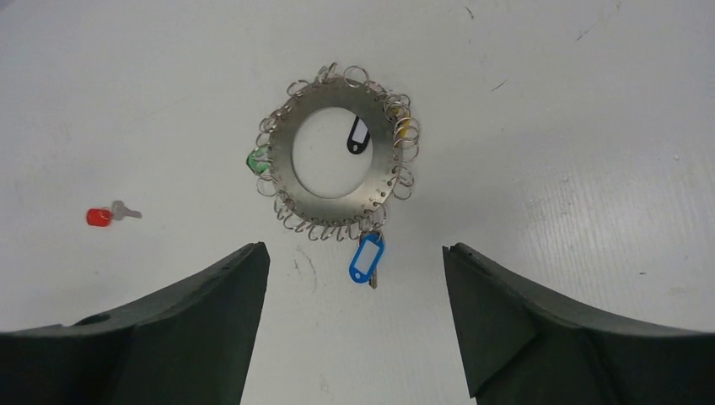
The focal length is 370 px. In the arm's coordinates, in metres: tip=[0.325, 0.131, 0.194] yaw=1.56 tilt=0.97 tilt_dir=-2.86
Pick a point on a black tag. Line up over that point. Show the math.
Black tag: pixel (358, 139)
Where the gripper would land: (435, 231)
Error right in the picture ≈ -0.070 m
Error up in the picture ≈ 0.084 m
Picture right, in the arm's axes = (cos(yaw), sin(yaw)) = (cos(1.56), sin(1.56)) = (0.011, 1.000)
Picture up, in the arm's axes = (-sin(yaw), cos(yaw)) = (-1.000, 0.011)
Move = error right × picture right + error up × picture up = -0.070 × (0.011, 1.000) + 0.084 × (-1.000, 0.011) = (-0.085, -0.069) m
Target = tip + move = (0.325, 0.131) + (-0.085, -0.069) = (0.240, 0.062) m
Distance to move = √((-0.085)² + (-0.069)²) = 0.109 m
Lined up before moving (within 0.02 m)? 0.109 ≥ 0.02, so no
